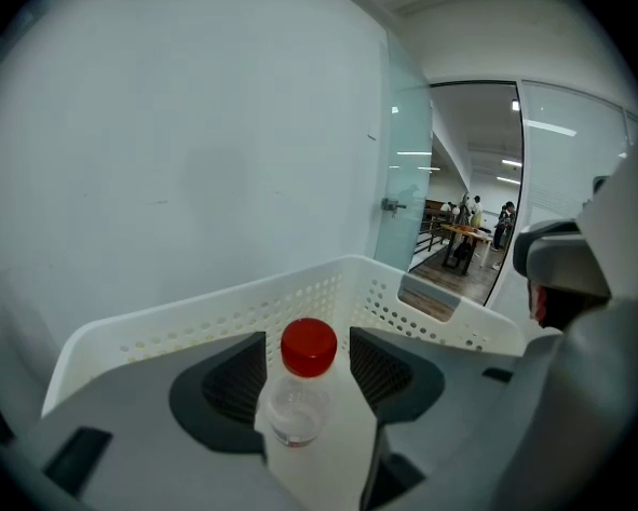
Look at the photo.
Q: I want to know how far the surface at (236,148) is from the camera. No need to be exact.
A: Roughly 49 centimetres.
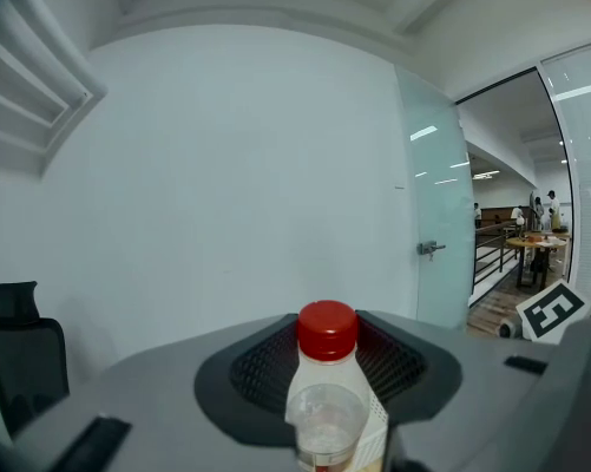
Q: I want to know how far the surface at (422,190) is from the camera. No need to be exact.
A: Roughly 105 centimetres.
